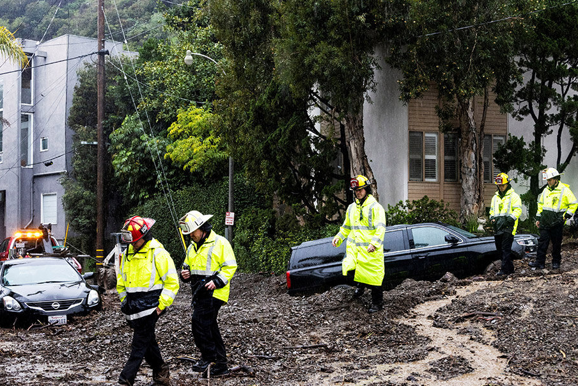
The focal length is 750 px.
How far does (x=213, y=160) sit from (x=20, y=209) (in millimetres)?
19030

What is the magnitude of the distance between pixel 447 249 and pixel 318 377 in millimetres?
5827

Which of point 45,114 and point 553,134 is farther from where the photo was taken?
point 45,114

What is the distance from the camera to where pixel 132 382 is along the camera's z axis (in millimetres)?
7673

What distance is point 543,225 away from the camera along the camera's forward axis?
44.6 feet

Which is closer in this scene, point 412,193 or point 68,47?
point 412,193

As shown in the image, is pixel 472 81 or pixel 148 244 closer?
pixel 148 244

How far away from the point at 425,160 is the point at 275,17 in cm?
592

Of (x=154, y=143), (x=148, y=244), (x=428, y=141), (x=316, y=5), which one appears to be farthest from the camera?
(x=154, y=143)

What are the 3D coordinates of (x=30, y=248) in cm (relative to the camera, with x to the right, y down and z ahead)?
(-872, 186, 2522)

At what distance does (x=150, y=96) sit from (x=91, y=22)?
47083 millimetres

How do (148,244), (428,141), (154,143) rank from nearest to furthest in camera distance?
(148,244)
(428,141)
(154,143)

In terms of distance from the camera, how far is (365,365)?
9.04 m

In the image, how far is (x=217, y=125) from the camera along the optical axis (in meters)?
23.1

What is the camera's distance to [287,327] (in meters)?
11.6

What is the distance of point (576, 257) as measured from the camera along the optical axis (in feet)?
52.0

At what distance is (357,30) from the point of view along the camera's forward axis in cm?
1831

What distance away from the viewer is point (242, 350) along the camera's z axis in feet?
33.3

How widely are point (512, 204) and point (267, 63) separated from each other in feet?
32.9

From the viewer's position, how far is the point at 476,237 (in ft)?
46.8

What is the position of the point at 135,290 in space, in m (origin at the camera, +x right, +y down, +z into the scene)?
(-1.58, 1.01, 7.71)

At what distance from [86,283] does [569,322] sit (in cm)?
953

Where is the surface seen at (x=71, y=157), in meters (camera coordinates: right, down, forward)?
(-11.34, -1.86, 39.09)
